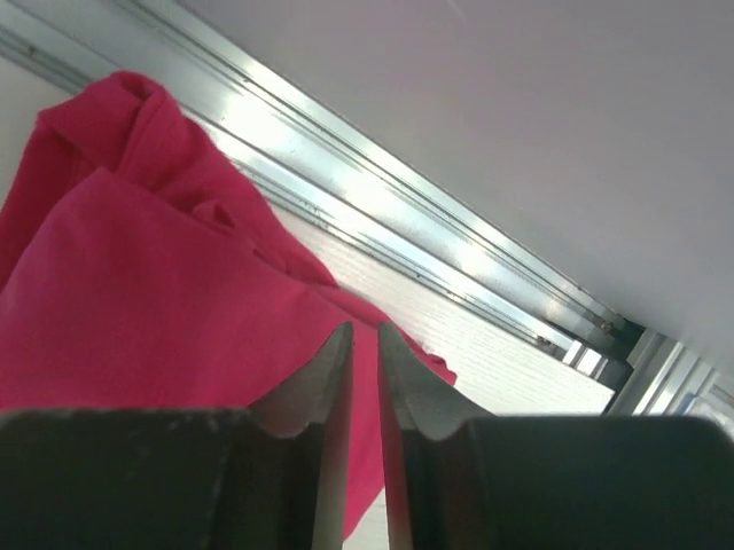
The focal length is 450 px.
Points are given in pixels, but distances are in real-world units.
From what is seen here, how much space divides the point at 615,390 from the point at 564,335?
9.0 centimetres

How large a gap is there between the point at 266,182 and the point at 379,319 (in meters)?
0.09

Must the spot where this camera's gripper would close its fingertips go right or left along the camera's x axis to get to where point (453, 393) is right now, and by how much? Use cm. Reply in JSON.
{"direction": "right", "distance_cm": 1.8}

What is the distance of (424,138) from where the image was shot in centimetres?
21.5

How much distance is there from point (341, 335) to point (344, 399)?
2.4 cm

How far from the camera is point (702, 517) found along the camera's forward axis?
0.095 feet

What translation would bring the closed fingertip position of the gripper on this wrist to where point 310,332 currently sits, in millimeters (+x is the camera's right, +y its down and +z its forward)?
(-23, 4, 37)

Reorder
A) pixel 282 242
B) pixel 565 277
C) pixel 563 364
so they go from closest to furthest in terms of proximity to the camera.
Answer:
1. pixel 282 242
2. pixel 563 364
3. pixel 565 277

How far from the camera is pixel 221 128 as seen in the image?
215mm

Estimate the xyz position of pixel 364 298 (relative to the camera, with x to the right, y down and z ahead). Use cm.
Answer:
(-0.2, 0.9, 23.2)

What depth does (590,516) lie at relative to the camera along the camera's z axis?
29 mm

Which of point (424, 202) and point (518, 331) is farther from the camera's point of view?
point (518, 331)

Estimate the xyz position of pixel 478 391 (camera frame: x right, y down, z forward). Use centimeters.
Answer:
(7.1, 7.1, 28.8)

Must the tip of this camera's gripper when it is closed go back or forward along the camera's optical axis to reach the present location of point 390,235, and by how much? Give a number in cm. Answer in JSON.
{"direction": "forward", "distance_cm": 10.3}

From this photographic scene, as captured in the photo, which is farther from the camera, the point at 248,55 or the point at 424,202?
the point at 424,202

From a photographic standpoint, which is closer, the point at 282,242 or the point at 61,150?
the point at 61,150

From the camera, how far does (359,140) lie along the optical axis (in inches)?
10.05

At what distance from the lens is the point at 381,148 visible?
0.26 metres

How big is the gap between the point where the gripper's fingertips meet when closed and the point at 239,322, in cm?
4.9

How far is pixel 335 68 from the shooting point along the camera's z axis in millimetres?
189

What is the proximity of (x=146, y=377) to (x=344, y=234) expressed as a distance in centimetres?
12.0

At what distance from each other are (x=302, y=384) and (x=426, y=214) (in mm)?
211

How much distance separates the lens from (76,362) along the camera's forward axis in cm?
14.4

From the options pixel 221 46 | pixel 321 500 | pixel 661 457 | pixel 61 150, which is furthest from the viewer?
pixel 221 46

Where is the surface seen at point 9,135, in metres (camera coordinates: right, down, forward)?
(-0.126, -0.051, 0.155)

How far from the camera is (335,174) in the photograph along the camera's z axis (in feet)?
0.83

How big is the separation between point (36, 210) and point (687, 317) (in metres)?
0.36
